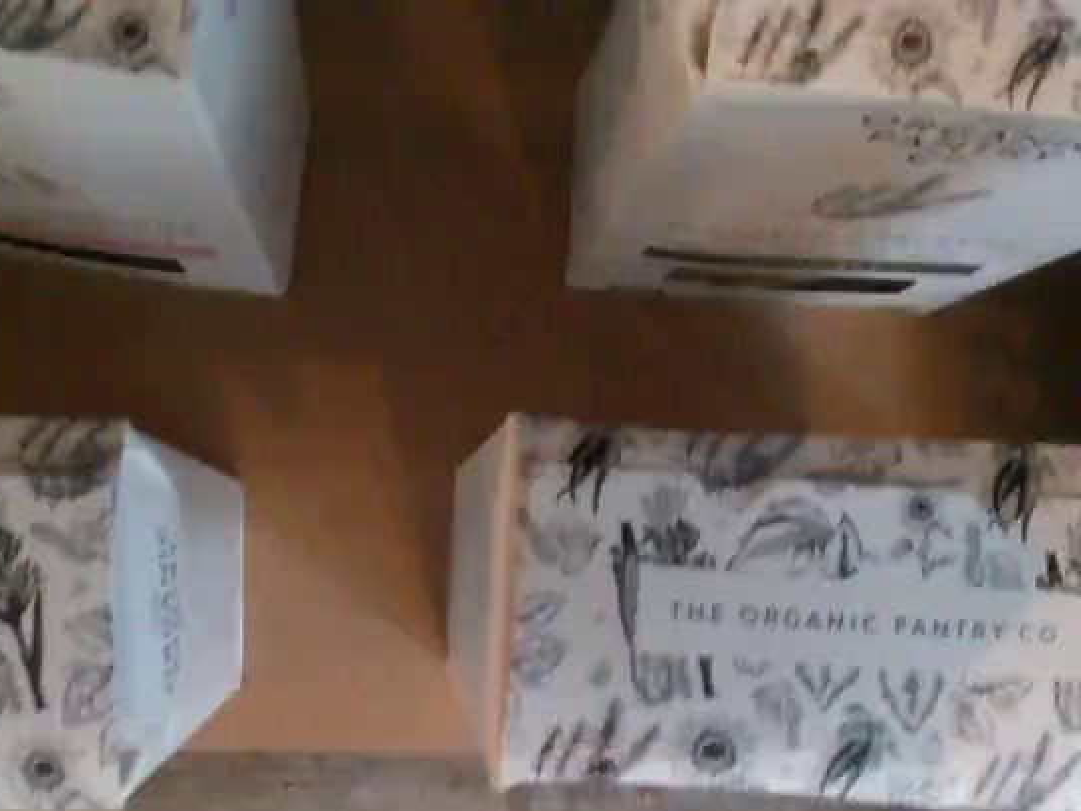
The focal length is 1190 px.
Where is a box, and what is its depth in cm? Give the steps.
Pixel: (30, 595)
Opposite edges: (26, 419), (26, 810)
Apparent size = 810 - 419 = 391 px
Actual size ~ 6.3 cm
Distance from the camera = focal length * actual size / apparent size = 1190 * 6.3 / 391 = 19.2 cm
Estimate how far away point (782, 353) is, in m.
0.39
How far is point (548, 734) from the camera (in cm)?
19.9
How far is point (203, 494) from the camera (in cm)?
27.4
